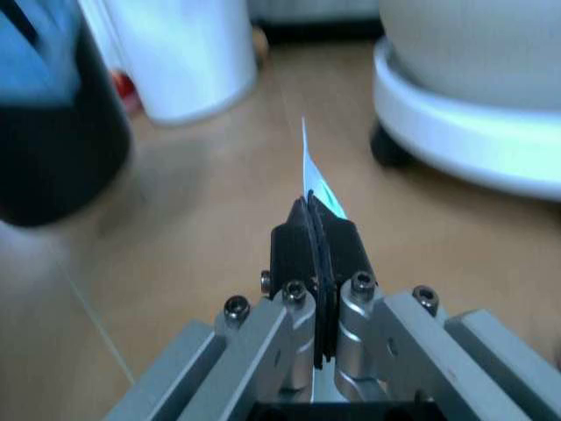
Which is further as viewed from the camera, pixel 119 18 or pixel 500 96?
pixel 119 18

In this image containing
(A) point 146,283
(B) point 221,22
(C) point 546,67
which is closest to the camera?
(C) point 546,67

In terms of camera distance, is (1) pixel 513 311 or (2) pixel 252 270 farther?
(2) pixel 252 270

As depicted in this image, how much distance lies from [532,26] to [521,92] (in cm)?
4.8

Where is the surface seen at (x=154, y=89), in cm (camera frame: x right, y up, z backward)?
(-31.9, 23.8, -73.0)

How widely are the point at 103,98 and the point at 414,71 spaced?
394 millimetres

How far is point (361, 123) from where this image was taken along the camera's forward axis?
0.536m

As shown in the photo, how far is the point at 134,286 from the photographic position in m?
0.386

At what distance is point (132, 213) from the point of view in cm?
50.6

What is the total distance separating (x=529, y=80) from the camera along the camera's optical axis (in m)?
0.251

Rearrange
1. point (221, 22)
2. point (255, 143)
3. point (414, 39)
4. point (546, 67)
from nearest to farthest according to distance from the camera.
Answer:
point (546, 67)
point (414, 39)
point (255, 143)
point (221, 22)

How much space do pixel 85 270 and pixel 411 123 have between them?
1.599ft

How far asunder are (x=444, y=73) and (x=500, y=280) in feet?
0.555

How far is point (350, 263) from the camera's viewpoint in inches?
4.15

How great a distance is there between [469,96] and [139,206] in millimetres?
511

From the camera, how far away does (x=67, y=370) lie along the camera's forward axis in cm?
32.1

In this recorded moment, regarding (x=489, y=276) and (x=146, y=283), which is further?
(x=146, y=283)

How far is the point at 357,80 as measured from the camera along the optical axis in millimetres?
669

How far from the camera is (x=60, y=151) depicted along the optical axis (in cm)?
33.1

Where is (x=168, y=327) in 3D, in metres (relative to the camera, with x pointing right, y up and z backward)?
(-0.127, -0.100, -0.328)

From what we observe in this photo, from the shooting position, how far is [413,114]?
0.331m

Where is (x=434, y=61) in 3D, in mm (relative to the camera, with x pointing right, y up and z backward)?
(170, 123, -304)

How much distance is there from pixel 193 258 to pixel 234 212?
3.26 inches
